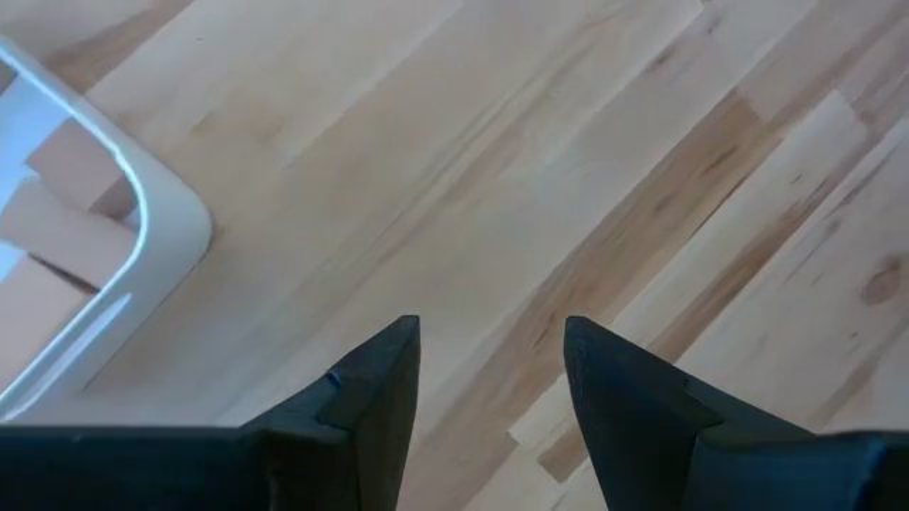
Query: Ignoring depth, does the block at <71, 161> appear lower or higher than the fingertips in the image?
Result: Higher
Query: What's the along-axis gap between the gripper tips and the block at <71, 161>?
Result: 0.093 metres
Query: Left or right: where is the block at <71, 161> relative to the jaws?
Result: Left
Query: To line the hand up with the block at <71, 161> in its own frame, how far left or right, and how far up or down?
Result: 0.170 metres to the left / 0.030 metres up
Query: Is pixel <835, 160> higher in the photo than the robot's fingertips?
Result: Yes
